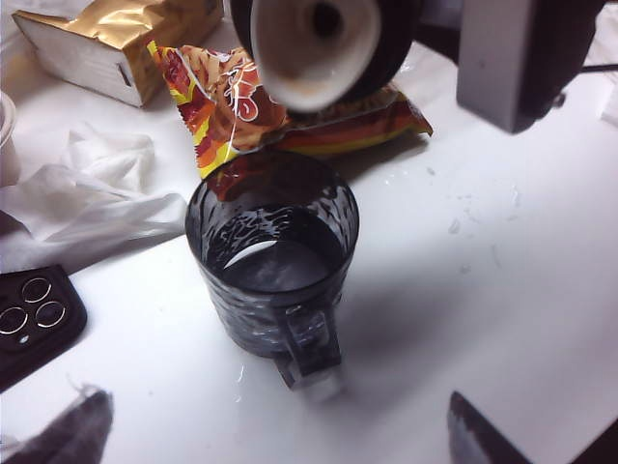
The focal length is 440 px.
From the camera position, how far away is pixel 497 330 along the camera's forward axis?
0.275 metres

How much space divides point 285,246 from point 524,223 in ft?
0.576

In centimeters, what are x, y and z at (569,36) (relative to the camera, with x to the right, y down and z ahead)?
(6.9, -5.4, 12.1)

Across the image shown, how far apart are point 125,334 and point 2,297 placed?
7.3 cm

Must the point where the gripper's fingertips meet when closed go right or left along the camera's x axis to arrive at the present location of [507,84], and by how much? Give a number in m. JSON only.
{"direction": "right", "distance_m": 0.064}

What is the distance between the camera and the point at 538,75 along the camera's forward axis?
4.86 inches

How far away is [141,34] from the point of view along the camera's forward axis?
1.046 ft

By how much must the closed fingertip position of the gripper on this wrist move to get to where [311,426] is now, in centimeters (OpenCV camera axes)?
(0.6, 6.7, 14.4)

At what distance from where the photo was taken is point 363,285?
0.285 metres

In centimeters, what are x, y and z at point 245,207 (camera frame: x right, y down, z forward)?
(-3.8, -1.4, 23.5)

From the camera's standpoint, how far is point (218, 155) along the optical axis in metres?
0.272

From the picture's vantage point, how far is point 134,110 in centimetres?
35.3

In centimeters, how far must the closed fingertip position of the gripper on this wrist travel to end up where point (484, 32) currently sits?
11.2

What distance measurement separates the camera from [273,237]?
0.893ft

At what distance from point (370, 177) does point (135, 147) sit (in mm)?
174

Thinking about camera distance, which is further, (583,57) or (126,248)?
(126,248)

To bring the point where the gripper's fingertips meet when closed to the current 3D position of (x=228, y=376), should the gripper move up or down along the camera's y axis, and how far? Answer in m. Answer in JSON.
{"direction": "down", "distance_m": 0.044}

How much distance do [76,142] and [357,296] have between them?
226 mm

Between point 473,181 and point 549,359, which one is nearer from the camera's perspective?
point 549,359

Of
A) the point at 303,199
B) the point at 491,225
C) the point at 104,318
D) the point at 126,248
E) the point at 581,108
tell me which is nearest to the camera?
the point at 303,199

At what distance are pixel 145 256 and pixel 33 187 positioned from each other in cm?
7.8

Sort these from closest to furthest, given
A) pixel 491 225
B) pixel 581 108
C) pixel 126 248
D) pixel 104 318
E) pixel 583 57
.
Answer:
1. pixel 583 57
2. pixel 104 318
3. pixel 126 248
4. pixel 491 225
5. pixel 581 108

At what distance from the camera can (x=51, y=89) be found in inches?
14.11

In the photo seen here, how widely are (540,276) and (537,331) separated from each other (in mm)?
40

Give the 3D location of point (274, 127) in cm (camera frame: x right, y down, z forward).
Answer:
(-2.6, -6.6, 27.1)

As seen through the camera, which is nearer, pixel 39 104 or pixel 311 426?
pixel 311 426

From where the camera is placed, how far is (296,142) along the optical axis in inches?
11.40
